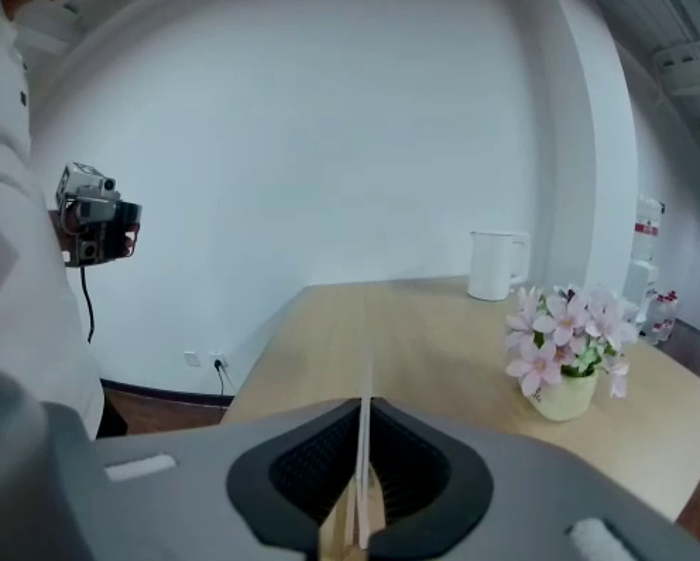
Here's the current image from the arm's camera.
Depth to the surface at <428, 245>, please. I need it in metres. 0.899
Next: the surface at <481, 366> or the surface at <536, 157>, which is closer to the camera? surface at <481, 366>
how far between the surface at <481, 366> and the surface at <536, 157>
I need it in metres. 1.108
